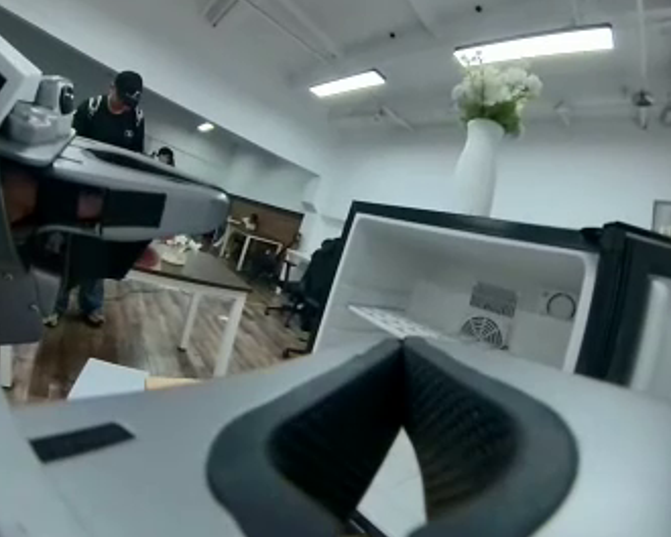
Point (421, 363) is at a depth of 0.1 m.
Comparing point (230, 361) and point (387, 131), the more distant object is point (387, 131).
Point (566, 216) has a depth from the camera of 2.4 m.
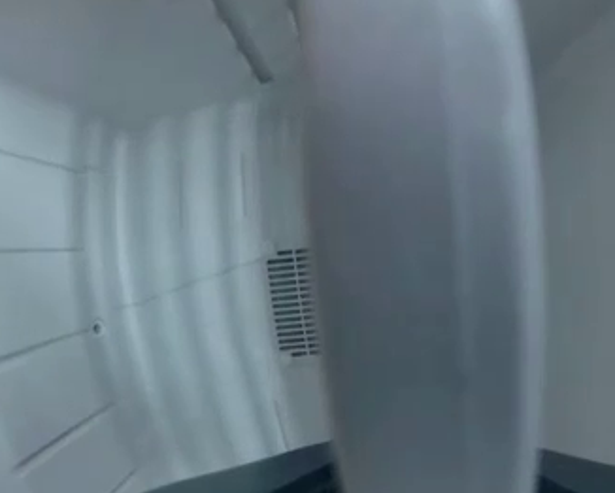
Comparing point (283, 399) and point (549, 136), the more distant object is point (283, 399).
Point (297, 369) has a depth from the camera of 0.2 m.
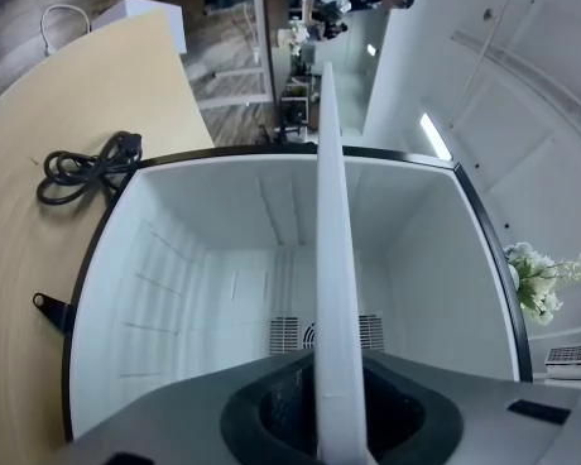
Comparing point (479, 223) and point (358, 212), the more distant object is point (358, 212).
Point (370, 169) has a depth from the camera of 0.2 m.
